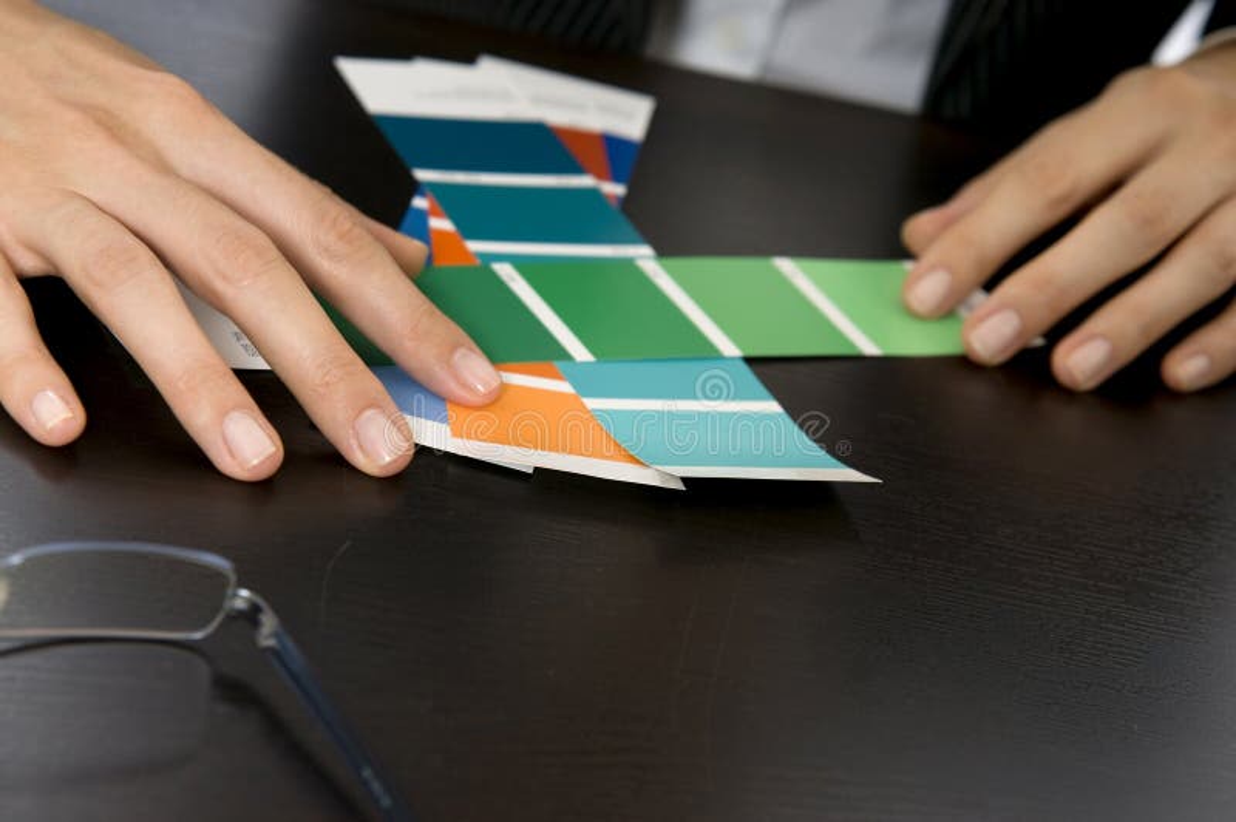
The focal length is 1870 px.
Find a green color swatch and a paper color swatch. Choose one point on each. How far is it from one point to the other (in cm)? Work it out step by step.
Green color swatch: at (617, 309), depth ~ 44.7 cm
Paper color swatch: at (686, 309), depth ~ 45.3 cm
Gap across the image ~ 1.7 cm
Depth gap = 45.3 - 44.7 = 0.6 cm
Distance = sqrt(gap across the image**2 + depth gap**2) = sqrt(1.7**2 + 0.6**2) = 1.8 cm
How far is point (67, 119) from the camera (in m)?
0.43
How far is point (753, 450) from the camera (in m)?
0.40
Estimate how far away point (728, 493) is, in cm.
39.9
